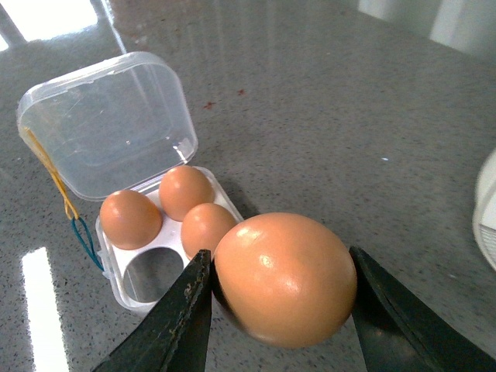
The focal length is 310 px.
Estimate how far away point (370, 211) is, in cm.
26.4
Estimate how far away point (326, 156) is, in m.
0.313
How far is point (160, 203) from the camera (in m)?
0.246
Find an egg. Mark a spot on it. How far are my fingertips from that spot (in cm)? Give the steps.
Where the fingertips would meet: at (272, 259), depth ≈ 10.0 cm
Egg: at (287, 273), depth ≈ 8.0 cm
Ahead = object depth - fingertip depth = 8.0 - 10.0 = -2.0 cm
Right of the fingertips ≈ 0.2 cm
Down from the fingertips ≈ -0.1 cm
Straight-line distance = sqrt(ahead^2 + right^2 + down^2) = sqrt((-2.0)^2 + 0.2^2 + (-0.1)^2) = 2.0 cm
